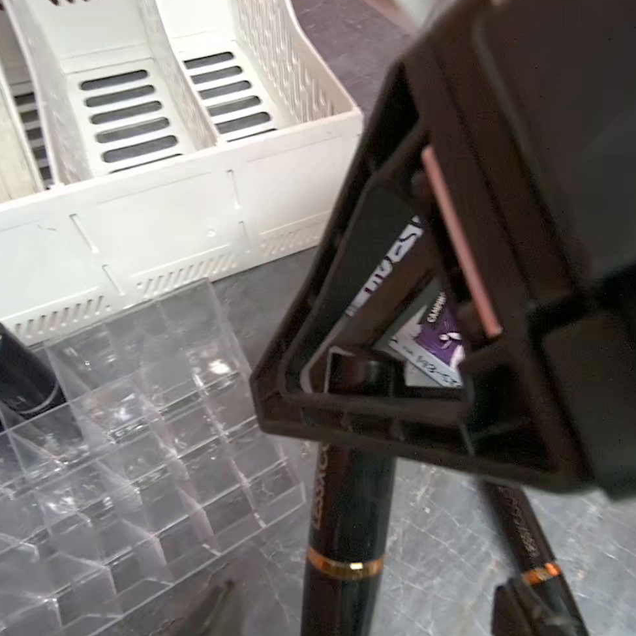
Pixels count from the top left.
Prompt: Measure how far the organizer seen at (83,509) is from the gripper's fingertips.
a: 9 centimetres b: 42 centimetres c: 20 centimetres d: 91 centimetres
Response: c

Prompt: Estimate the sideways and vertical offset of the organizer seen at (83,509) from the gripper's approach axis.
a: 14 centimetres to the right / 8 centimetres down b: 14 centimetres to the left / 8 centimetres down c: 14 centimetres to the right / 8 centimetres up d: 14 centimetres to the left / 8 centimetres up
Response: b

